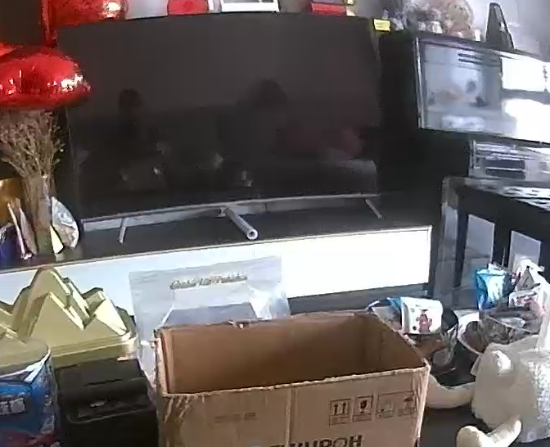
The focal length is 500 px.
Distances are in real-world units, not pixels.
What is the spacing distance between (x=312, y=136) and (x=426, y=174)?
446 millimetres

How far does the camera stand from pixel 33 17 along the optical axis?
158.7 cm

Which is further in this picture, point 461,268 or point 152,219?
point 461,268

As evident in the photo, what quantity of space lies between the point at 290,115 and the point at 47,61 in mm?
872

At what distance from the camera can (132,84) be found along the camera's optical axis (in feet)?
5.429

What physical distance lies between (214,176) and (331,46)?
0.675m

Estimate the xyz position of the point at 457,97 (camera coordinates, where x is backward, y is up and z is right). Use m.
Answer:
(-1.885, 0.525, 0.737)

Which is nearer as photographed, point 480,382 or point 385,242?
point 480,382

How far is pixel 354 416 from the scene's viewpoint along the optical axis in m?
0.394

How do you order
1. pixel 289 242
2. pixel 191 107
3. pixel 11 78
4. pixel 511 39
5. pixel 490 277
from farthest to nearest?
pixel 511 39, pixel 191 107, pixel 289 242, pixel 11 78, pixel 490 277

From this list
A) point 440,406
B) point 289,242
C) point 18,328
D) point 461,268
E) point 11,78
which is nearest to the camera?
point 18,328

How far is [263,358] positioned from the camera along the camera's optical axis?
522 mm

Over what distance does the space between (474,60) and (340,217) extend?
87.9cm

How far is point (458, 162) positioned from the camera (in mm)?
1643

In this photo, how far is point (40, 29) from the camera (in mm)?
1603

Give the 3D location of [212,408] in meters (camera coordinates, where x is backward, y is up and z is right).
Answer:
(-0.366, -0.142, -0.046)

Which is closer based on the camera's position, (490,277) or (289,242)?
(490,277)

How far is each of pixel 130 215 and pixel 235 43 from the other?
0.731m

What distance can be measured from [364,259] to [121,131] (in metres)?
0.934

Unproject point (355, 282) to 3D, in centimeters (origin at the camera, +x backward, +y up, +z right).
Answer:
(-171.7, -19.4, 27.9)

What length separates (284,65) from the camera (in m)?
1.798

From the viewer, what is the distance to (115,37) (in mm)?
1595

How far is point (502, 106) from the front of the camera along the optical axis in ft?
6.446
